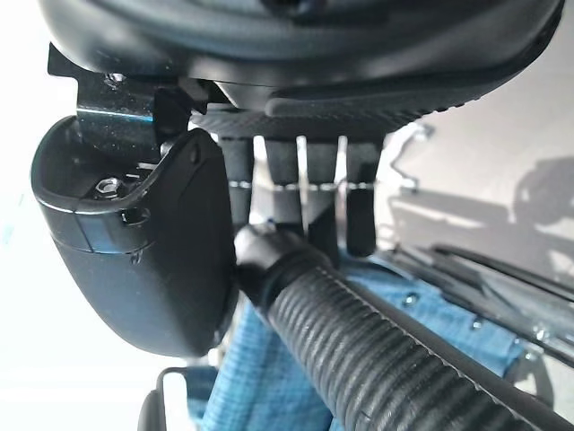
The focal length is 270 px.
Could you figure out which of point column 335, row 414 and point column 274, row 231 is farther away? Point column 274, row 231 is further away.
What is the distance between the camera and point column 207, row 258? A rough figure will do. Maybe 3 inches.
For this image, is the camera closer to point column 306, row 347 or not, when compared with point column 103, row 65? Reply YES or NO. NO
